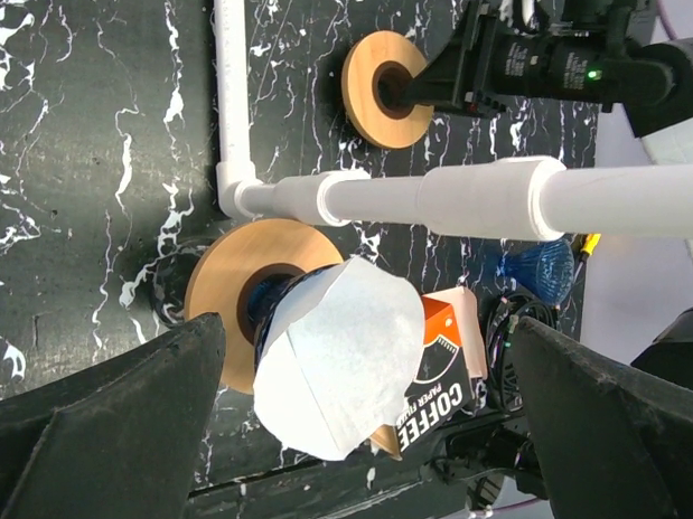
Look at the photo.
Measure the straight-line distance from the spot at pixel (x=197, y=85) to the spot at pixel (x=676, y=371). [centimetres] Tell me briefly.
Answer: Looks like 48.7 centimetres.
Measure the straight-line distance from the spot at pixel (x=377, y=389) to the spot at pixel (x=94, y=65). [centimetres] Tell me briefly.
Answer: Looks like 32.9 centimetres.
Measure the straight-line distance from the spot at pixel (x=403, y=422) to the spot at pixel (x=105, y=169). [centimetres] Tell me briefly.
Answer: Looks like 38.0 centimetres.
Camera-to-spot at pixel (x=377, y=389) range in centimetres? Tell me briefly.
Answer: I'd estimate 26.6 centimetres.
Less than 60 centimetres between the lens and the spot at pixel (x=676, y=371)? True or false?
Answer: true
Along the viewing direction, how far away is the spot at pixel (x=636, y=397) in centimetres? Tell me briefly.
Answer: Roughly 7.8 centimetres.
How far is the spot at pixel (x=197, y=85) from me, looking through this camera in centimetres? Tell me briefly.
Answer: 43.0 centimetres.
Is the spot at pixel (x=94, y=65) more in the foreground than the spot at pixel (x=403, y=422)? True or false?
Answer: true
